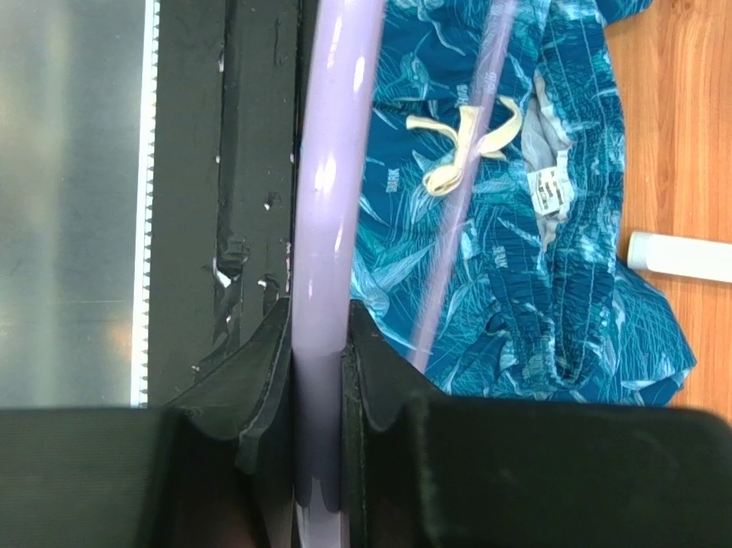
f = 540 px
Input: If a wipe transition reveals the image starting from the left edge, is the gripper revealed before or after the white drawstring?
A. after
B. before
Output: B.
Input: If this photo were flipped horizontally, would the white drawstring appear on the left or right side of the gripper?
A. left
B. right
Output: A.
